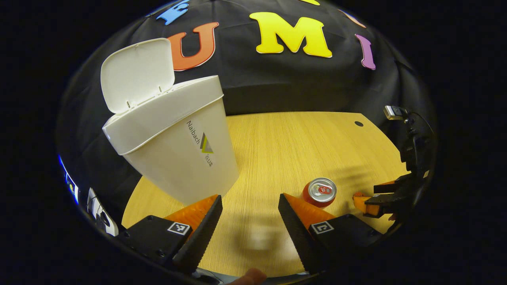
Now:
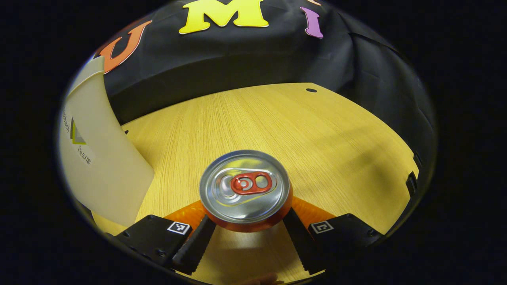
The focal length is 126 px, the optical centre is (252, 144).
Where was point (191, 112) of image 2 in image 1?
[265, 128]
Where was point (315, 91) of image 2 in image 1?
[361, 125]
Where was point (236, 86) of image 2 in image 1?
[300, 109]
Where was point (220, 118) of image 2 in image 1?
[290, 141]
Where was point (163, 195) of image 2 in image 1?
[246, 190]
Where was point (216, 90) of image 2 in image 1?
[283, 109]
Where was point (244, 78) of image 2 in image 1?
[308, 104]
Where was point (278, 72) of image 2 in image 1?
[335, 101]
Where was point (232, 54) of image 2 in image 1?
[302, 82]
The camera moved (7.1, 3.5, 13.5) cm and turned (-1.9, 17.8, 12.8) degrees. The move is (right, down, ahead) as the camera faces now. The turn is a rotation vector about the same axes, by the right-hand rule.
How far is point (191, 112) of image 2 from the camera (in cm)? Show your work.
In image 1: (265, 128)
Lens distortion: too large to triangulate
Depth by eye ~ 37.0 cm
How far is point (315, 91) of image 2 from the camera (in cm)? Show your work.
In image 1: (361, 125)
Lens distortion: too large to triangulate
Depth by eye ~ 48.7 cm
